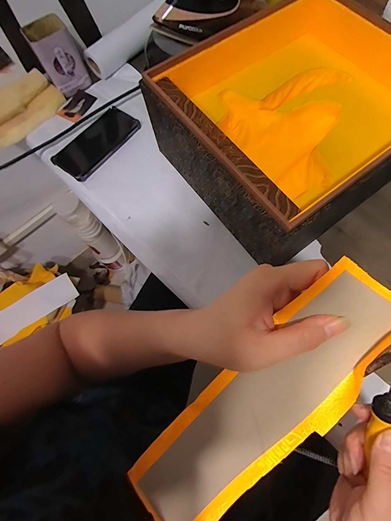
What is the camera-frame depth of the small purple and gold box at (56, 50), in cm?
56.8
